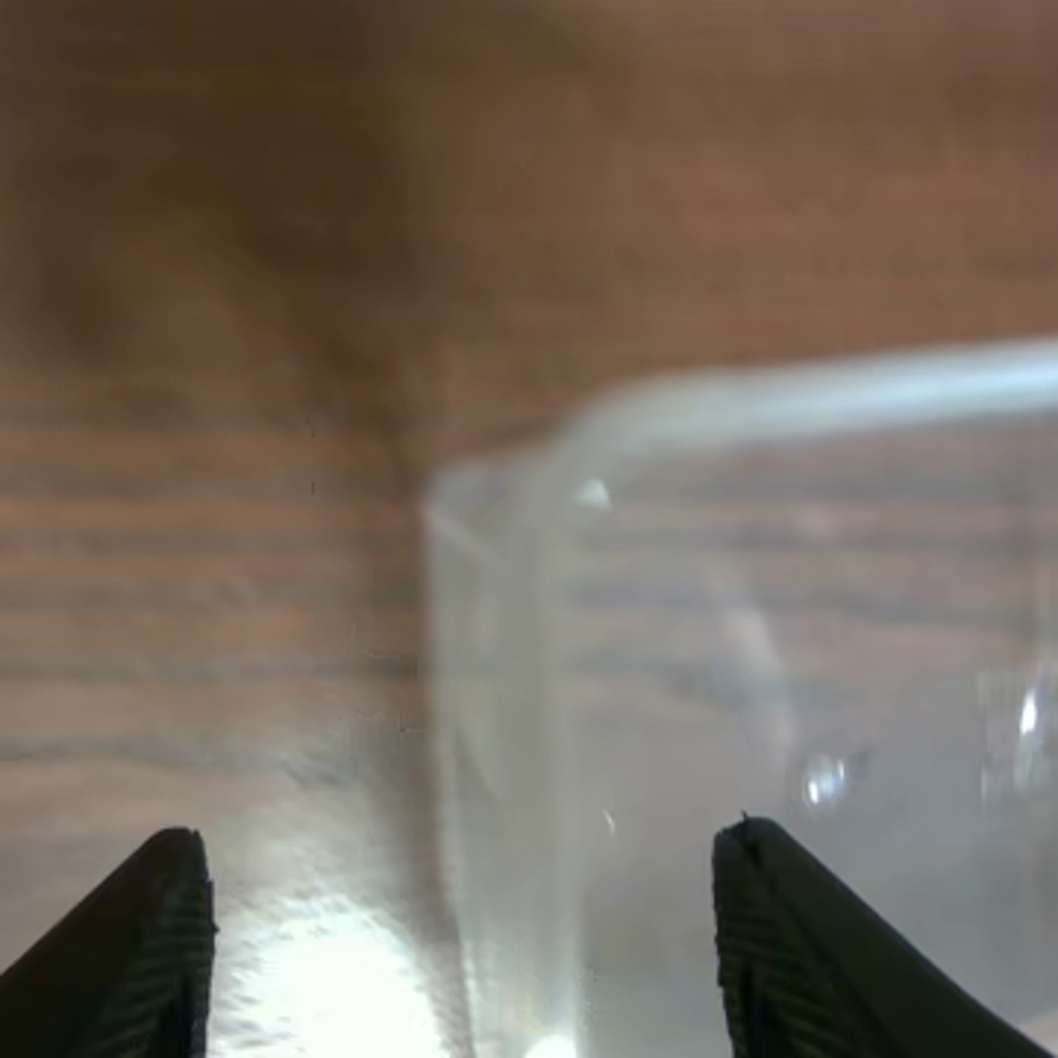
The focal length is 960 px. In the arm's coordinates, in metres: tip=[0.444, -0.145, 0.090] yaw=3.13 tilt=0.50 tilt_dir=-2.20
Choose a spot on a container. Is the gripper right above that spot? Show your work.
Container: at (977, 606)
Spot straight below the gripper: (353, 671)
Offset right in the picture: about 0.154 m
Offset up in the picture: about 0.008 m
Picture right, in the arm's axes = (cos(yaw), sin(yaw)) = (cos(3.13), sin(3.13)) = (-1.000, 0.012)
Picture up, in the arm's axes = (-sin(yaw), cos(yaw)) = (-0.012, -1.000)
Move = offset right * picture right + offset up * picture up = 0.154 * (-1.000, 0.012) + 0.008 * (-0.012, -1.000) = (-0.154, -0.006) m
New position = tip + move = (0.444, -0.145) + (-0.154, -0.006) = (0.290, -0.151) m
Length of the move = sqrt((-0.154)^2 + (-0.006)^2) = 0.154 m
Lined up (within 0.02 m)? 0.154 >= 0.02, so no
